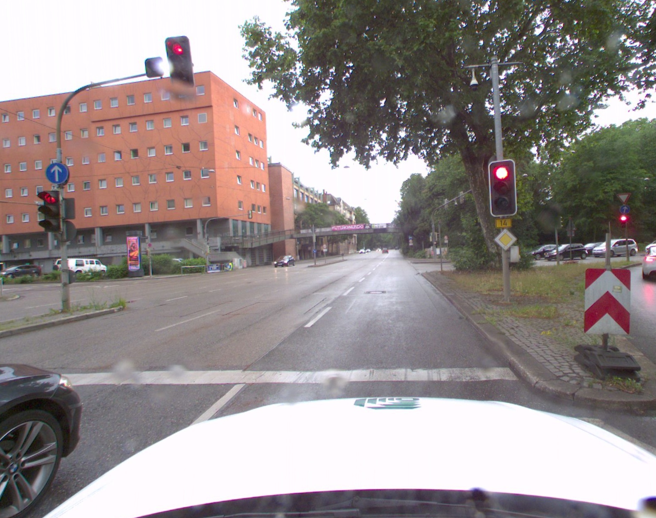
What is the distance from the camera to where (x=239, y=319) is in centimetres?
984

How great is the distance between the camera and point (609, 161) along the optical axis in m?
49.0

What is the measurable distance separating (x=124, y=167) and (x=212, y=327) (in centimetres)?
6217

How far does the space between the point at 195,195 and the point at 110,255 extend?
630 inches

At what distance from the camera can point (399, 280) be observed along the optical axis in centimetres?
1933

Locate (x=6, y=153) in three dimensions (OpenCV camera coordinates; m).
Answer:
(-49.13, -16.30, 68.99)

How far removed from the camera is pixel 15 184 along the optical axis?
68.8 m

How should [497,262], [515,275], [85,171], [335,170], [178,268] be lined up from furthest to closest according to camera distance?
[85,171]
[178,268]
[497,262]
[335,170]
[515,275]

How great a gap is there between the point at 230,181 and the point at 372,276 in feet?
145

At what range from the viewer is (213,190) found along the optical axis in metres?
58.8

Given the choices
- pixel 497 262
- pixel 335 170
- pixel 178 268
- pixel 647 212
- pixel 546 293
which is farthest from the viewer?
pixel 647 212

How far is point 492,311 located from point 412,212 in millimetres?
56586

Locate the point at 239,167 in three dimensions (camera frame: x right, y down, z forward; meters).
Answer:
(-13.54, -14.29, 65.02)

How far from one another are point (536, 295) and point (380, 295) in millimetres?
5001

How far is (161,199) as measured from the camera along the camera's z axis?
61.2 m

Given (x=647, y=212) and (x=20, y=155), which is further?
(x=20, y=155)

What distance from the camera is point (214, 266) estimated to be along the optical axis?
47.4 metres

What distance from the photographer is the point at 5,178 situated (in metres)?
69.1

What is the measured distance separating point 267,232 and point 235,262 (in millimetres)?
16803

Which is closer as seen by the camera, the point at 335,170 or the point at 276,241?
the point at 335,170

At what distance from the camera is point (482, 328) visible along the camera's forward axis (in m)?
6.91

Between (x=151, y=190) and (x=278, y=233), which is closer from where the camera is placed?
(x=151, y=190)

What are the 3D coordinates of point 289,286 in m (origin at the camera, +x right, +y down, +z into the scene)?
(-1.70, 1.26, 19.41)
